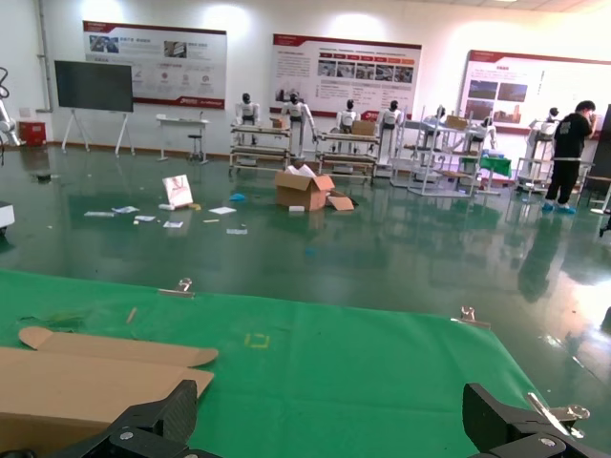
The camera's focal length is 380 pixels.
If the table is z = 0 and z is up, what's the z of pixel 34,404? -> It's 4.2 centimeters up.
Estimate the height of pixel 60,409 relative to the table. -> It's 4.4 centimeters up.
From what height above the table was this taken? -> It's 35.4 centimeters up.
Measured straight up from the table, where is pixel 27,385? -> Its height is 3.1 centimeters.
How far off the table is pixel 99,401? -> Its height is 3.5 centimeters.
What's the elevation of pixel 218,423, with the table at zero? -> It's 0.0 centimeters up.
